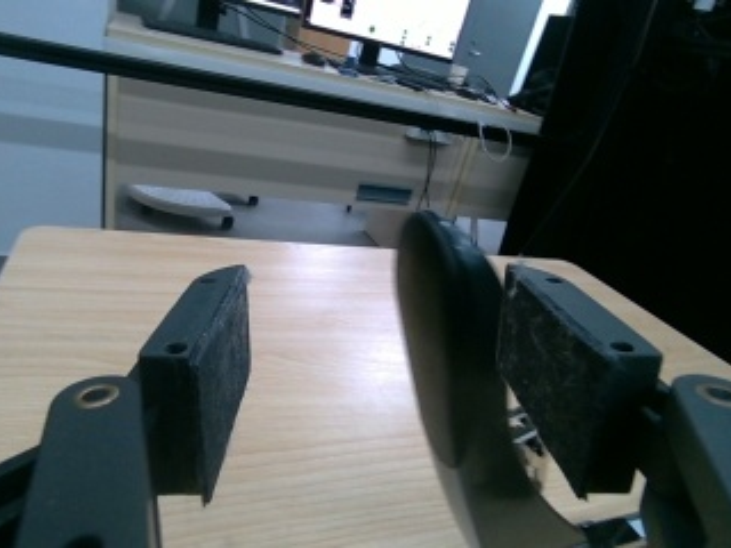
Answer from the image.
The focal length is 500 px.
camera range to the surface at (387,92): 147 cm.
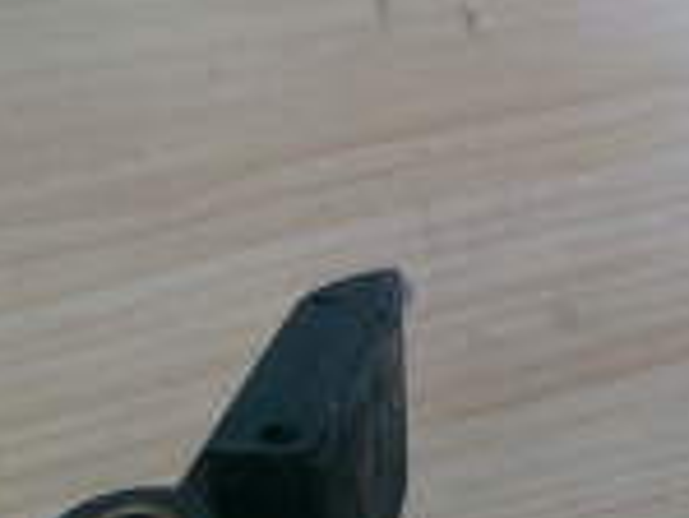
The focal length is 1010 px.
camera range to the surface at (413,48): 25 cm.
